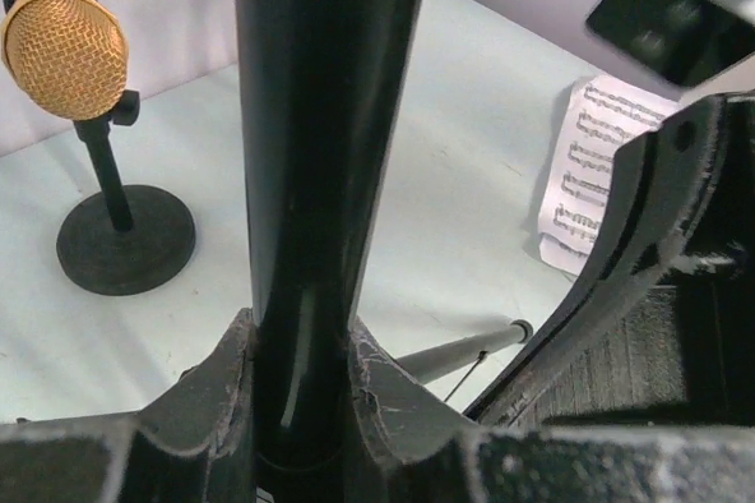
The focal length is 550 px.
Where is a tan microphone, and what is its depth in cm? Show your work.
Location: (60, 33)
Endpoints: (0, 36), (123, 36)
Size in pixels = 123 - 0 = 123 px
True size ≈ 4.7 cm
Distance from the camera = focal length * true size / size in pixels = 550 * 4.7 / 123 = 21.0 cm
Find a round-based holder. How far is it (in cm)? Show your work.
Location: (120, 263)
Endpoints: (58, 258), (193, 223)
Size in pixels = sqrt((193 - 58)^2 + (258 - 223)^2) = 139 px
True size ≈ 11.1 cm
Distance from the camera = focal length * true size / size in pixels = 550 * 11.1 / 139 = 43.9 cm
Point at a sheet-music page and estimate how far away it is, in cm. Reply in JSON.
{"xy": [612, 111], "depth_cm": 61.4}
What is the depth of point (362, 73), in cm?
6.0
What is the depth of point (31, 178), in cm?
50.8
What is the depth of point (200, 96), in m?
0.597
